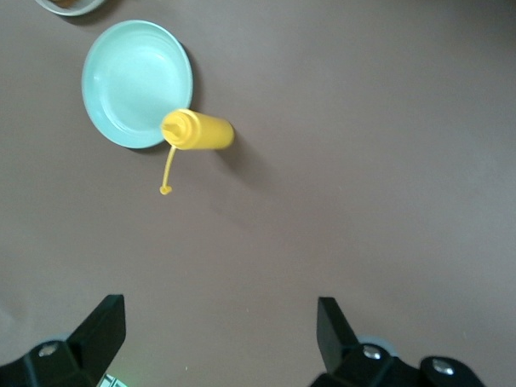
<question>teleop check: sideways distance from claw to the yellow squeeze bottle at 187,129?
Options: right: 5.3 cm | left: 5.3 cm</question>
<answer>left: 5.3 cm</answer>
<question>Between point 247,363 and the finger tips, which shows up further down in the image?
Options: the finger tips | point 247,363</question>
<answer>point 247,363</answer>
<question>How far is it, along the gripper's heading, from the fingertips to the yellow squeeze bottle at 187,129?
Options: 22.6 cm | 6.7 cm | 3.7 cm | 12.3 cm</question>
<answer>22.6 cm</answer>
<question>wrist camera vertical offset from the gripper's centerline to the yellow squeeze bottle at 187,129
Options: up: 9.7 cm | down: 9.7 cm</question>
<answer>up: 9.7 cm</answer>
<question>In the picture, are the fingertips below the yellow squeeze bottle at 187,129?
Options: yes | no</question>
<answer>yes</answer>
